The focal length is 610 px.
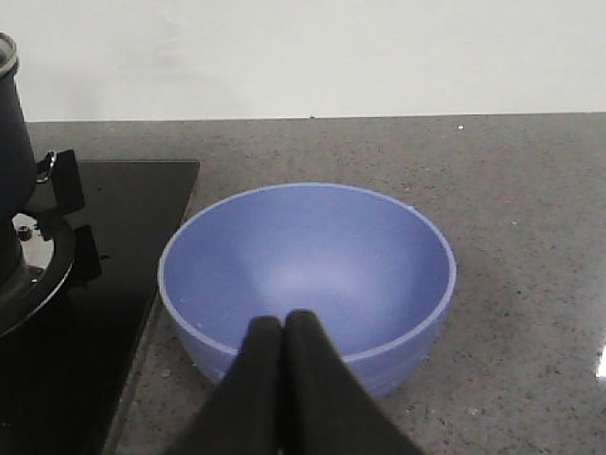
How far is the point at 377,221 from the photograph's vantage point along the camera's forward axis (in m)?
0.376

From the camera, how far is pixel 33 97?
2.046ft

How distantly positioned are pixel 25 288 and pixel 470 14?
468 millimetres

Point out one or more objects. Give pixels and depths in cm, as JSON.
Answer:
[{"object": "lighter-blue bowl", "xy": [309, 263], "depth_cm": 40.5}, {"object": "grey speckled counter", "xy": [536, 282], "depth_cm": 41.1}]

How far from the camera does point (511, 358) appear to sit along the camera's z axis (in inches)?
13.99

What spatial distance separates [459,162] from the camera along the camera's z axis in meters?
0.549

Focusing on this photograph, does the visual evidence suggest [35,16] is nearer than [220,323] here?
No

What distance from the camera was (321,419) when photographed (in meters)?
0.080

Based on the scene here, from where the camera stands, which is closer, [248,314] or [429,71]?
[248,314]

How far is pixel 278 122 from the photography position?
2.055 feet

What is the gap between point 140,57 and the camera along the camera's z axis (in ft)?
1.985

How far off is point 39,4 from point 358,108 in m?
0.330

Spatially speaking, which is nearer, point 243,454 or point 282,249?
point 243,454

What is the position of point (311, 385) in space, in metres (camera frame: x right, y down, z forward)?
(0.001, 0.022, 0.088)

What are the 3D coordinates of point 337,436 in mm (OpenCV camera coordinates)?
(4, 25, 76)

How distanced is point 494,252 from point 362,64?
269 millimetres

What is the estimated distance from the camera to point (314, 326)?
108 millimetres

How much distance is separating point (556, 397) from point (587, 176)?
0.256m
